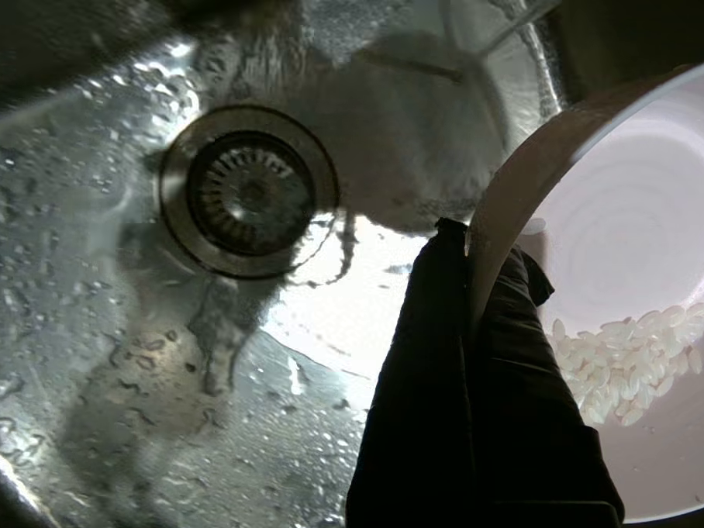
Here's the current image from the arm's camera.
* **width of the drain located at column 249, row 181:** 11.5 centimetres
